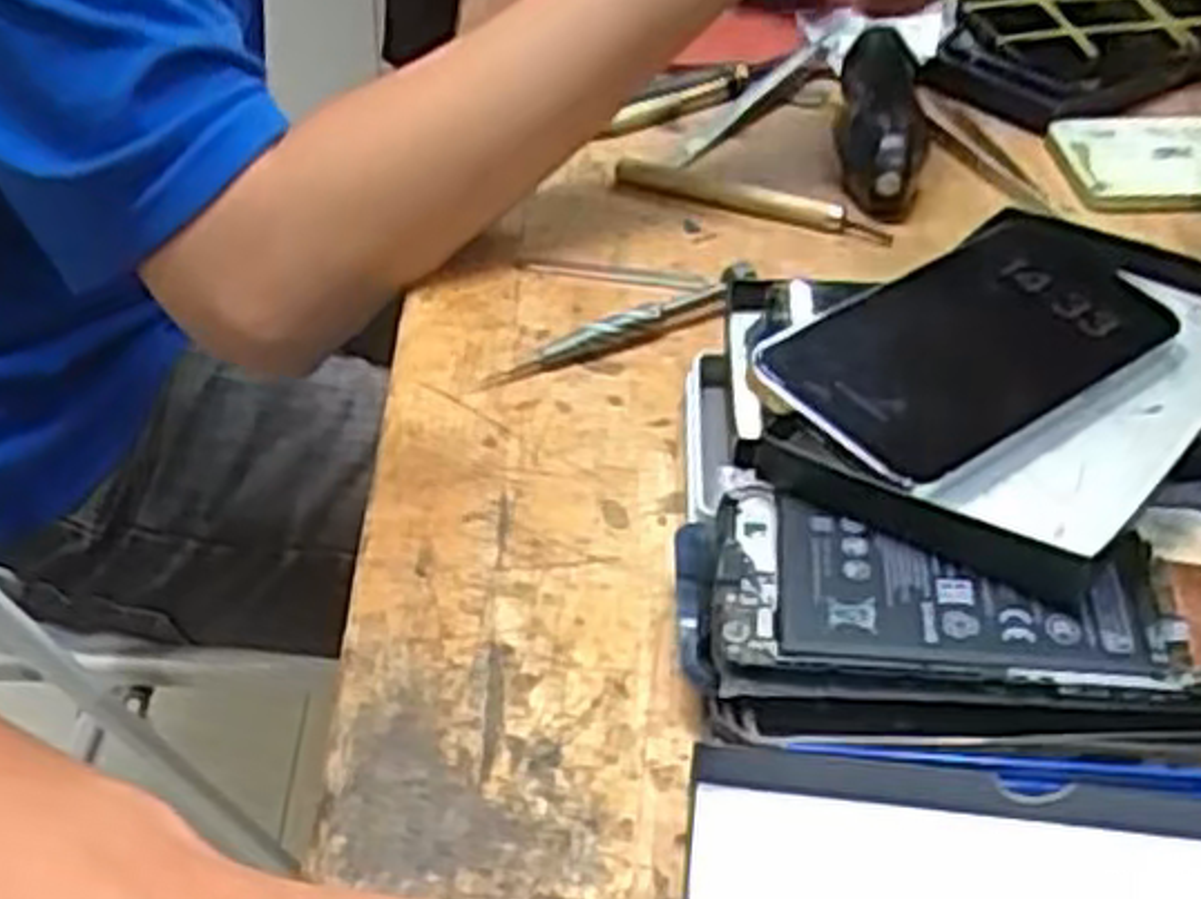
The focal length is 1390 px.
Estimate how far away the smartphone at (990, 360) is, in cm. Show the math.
Edges: (753, 373), (1176, 320)
Real size parallel to the image plane ≈ 13.8 cm
Size in pixels = √((1176 - 753)² + (373 - 320)²) = 426 px
Distance from the camera = focal length · real size / size in pixels = 1390 · 13.8 / 426 = 45.0 cm
